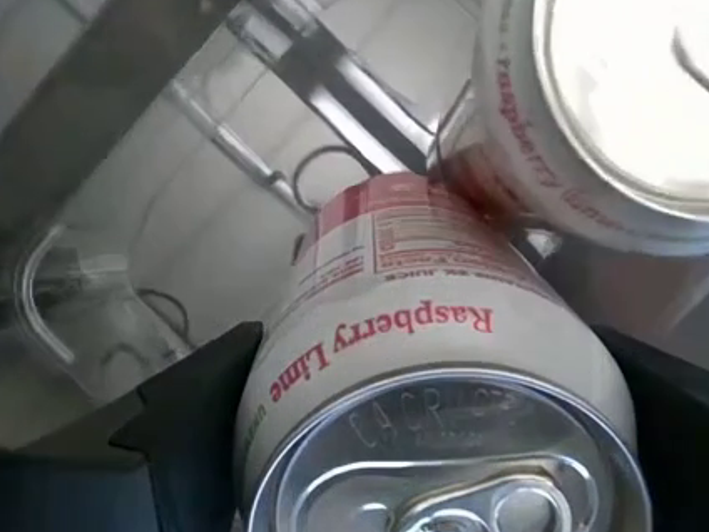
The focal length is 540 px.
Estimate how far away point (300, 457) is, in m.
0.07
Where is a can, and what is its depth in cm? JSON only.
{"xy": [435, 419], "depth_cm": 7.5}
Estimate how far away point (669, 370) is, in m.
0.08
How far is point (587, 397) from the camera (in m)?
0.07
